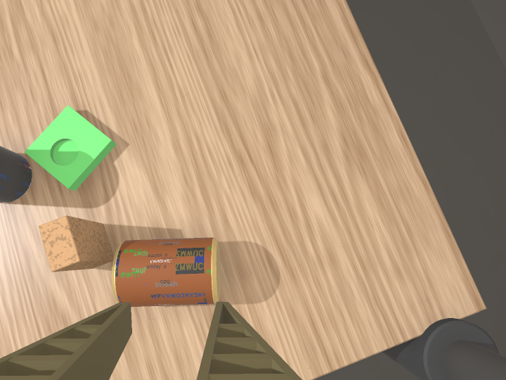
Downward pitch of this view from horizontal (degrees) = 80
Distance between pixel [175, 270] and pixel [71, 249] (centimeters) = 10.4
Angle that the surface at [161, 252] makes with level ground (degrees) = 36
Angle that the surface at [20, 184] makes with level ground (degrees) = 90
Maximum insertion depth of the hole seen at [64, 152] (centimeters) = 0.7
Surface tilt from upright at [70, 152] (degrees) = 90
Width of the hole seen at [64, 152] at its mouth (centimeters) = 3.5
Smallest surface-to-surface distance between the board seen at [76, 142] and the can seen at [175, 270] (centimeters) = 10.3
